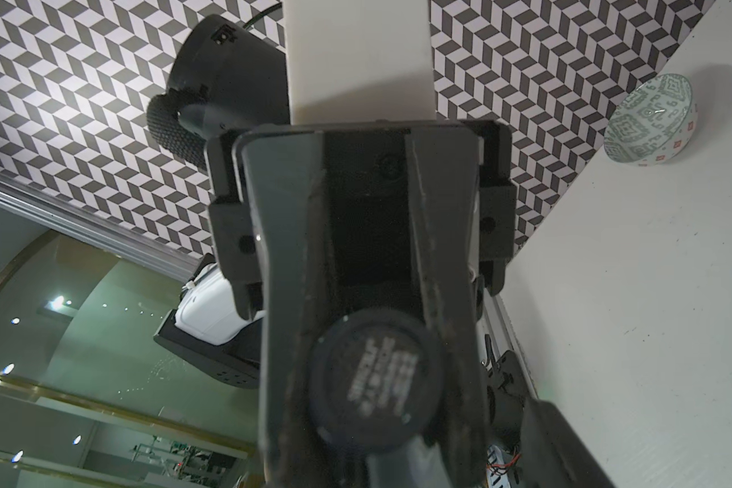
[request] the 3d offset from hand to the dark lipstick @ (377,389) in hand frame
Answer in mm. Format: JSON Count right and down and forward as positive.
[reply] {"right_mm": -6, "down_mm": -40, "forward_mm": -24}
